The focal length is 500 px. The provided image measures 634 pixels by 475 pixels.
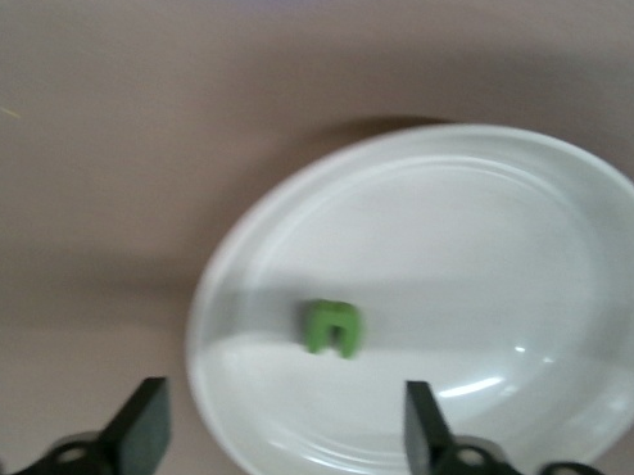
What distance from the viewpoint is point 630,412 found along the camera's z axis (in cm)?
21.9

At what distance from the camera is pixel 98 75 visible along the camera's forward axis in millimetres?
172

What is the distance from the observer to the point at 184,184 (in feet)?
0.624

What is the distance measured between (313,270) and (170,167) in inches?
2.71

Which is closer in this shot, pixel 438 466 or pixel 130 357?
pixel 438 466

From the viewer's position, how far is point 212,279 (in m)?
0.180

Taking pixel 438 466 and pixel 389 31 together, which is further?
pixel 389 31

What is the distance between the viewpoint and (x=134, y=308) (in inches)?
8.44

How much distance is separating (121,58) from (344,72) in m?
0.078

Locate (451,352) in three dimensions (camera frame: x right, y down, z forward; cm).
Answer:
(6.1, 5.2, 22.6)

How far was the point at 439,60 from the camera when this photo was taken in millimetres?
173

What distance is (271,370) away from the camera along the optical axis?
22.3 cm

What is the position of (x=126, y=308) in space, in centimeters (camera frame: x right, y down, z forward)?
(-8.2, 3.0, 21.4)

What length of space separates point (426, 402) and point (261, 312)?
0.090m

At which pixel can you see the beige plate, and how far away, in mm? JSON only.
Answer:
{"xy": [526, 243], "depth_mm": 200}

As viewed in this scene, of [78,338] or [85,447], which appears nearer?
[85,447]

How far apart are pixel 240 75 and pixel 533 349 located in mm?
174

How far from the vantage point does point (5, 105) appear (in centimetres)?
17.5
